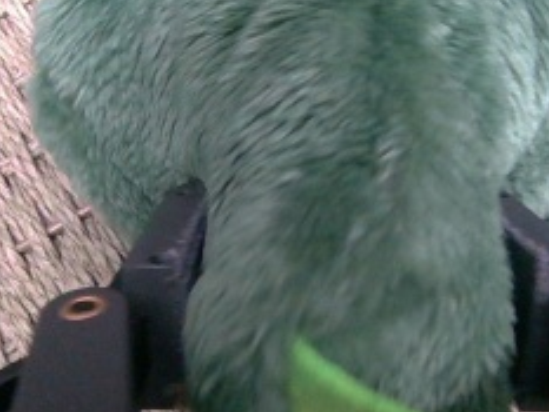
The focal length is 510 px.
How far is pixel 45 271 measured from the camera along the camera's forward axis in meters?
0.156

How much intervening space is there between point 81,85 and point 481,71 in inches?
2.95

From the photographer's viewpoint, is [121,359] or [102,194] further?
[102,194]

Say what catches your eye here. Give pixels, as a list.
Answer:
- plush toy (356,116)

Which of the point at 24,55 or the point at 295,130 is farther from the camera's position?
the point at 24,55

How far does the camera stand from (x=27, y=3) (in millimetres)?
171

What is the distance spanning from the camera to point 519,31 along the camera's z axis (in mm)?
89

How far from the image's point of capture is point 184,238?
7.9cm

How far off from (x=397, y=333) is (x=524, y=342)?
0.068ft

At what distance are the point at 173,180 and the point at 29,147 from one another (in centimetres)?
8.9

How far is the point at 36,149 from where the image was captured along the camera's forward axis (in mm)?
162

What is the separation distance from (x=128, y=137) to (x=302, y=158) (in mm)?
39

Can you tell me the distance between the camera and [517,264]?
78mm

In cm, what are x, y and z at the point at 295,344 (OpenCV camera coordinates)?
(0.3, 1.9, 7.1)

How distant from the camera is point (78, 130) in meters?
0.106

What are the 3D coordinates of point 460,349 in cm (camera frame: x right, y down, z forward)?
(2.6, 2.0, 7.0)

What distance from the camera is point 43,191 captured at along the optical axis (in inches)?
6.30

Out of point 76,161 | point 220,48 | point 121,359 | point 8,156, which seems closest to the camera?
point 121,359
